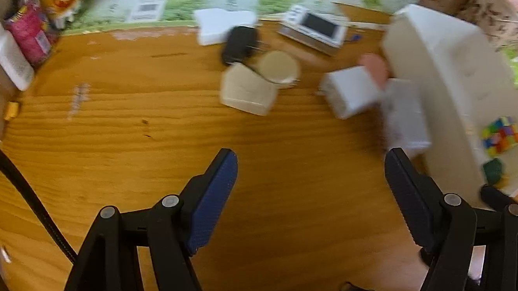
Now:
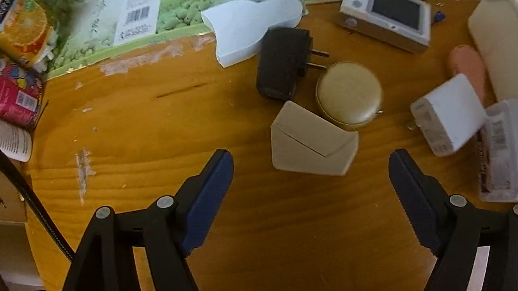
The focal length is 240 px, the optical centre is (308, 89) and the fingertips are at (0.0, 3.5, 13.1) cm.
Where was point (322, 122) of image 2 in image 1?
[255, 75]
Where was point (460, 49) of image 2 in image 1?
[367, 56]
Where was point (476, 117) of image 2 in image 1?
[372, 94]
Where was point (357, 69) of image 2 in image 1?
[285, 55]
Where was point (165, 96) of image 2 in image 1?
[157, 57]
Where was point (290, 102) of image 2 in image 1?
[236, 62]
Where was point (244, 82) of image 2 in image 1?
[213, 55]
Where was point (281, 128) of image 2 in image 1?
[227, 77]
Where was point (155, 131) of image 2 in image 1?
[144, 76]
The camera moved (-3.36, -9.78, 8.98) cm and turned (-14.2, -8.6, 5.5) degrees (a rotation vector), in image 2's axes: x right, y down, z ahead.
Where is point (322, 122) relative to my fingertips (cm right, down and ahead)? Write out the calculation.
In image 1: (255, 75)
Lens distortion: small
Without the rotation = (255, 75) rotated by (14.2, 8.6, -5.5) degrees = (286, 18)
Parallax in y = 18 - 122 = -104 px
Pixels from centre = 18 - 89 = -71 px
Depth = (focal length * move down - pixels from centre * move ahead) / parallax = (240 * (-9.78) - (-71) * 8.98) / (-104) = (-2347.2 - (-637.58)) / (-104) = -1709.62 / (-104) = 16.4 cm
Right of the camera = (x - centre x) * depth / focal length = (322 - 308) * 16.4 / 240 = 1.0 cm
Down from the camera = (y - centre y) * depth / focal length = (122 - 89) * 16.4 / 240 = 2.3 cm
Offset = (right, down, depth) - fingertips = (1.0, 2.3, 16.4) - (0.0, 3.5, 13.1) = (1.0, -1.2, 3.3) cm
Between the fingers? no
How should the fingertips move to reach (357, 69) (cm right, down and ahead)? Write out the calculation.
In image 1: (285, 55)
Lens distortion: small
Without the rotation = (285, 55) rotated by (14.2, 8.6, -5.5) degrees = (315, -8)
Parallax in y = -8 - 69 = -77 px
Pixels from centre = -8 - 89 = -97 px
Depth = (focal length * move down - pixels from centre * move ahead) / parallax = (240 * (-9.78) - (-97) * 8.98) / (-77) = (-2347.2 - (-871.06)) / (-77) = -1476.14 / (-77) = 19.2 cm
Right of the camera = (x - centre x) * depth / focal length = (357 - 308) * 19.2 / 240 = 3.9 cm
Down from the camera = (y - centre y) * depth / focal length = (69 - 89) * 19.2 / 240 = -1.6 cm
Offset = (right, down, depth) - fingertips = (3.9, -1.6, 19.2) - (0.0, 3.5, 13.1) = (3.9, -5.1, 6.1) cm
Between the fingers? no
